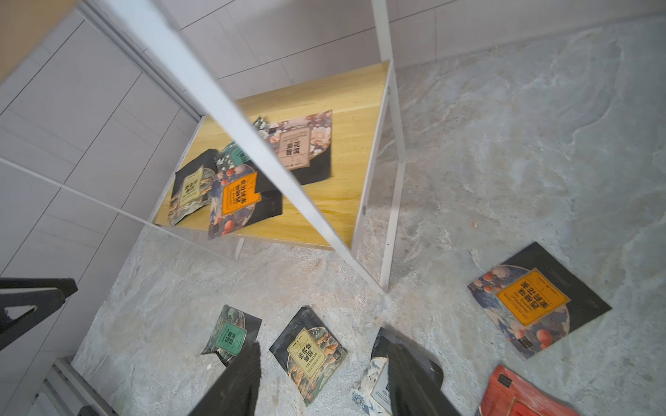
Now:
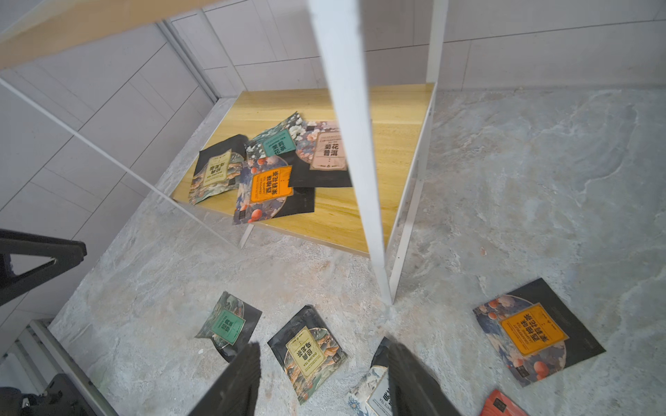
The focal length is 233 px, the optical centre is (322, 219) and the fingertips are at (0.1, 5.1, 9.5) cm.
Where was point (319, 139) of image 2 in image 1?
[281, 140]
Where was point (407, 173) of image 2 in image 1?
[368, 158]
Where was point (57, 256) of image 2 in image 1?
[36, 303]
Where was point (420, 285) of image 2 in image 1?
[412, 268]
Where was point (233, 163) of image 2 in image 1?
[205, 179]
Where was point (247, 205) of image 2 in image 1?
[220, 218]
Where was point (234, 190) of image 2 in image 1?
[208, 205]
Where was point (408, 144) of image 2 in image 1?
[368, 128]
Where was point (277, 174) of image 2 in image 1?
[245, 183]
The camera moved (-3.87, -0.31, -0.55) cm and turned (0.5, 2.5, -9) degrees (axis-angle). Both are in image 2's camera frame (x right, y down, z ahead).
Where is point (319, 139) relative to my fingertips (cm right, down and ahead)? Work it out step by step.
Same point in image 1: (281, 140)
Lens distortion: small
Corrected for the turn = (281, 140) rotated by (-0.5, -2.5, 9) degrees = (283, 135)
Parallax in x = 283 - 319 = -36 px
Pixels from centre = 283 - 322 = -39 px
Depth = (focal length * move right - pixels from centre * move ahead) / parallax = (233 * (-3.87) - (-39) * (-0.55)) / (-36) = (-901.71 - 21.45) / (-36) = -923.16 / (-36) = 25.6 cm
Right of the camera ≈ -0.4 cm
Down from the camera ≈ -8.3 cm
Offset = (right, down, depth) - fingertips = (-0.4, -8.3, 25.6) - (0.1, 5.1, 9.5) = (-0.5, -13.4, 16.1) cm
Between the fingers? no
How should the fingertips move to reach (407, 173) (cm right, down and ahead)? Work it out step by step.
Same point in image 1: (368, 158)
Lens distortion: small
Corrected for the turn = (368, 158) rotated by (-0.5, -2.5, 9) degrees = (366, 168)
Parallax in x = 366 - 407 = -41 px
Pixels from centre = 366 - 322 = 44 px
Depth = (focal length * move right - pixels from centre * move ahead) / parallax = (233 * (-3.87) - 44 * (-0.55)) / (-41) = (-901.71 - (-24.2)) / (-41) = -877.51 / (-41) = 21.4 cm
Right of the camera ≈ 7.7 cm
Down from the camera ≈ -4.0 cm
Offset = (right, down, depth) - fingertips = (7.7, -4.0, 21.4) - (0.1, 5.1, 9.5) = (7.6, -9.1, 11.9) cm
Between the fingers? no
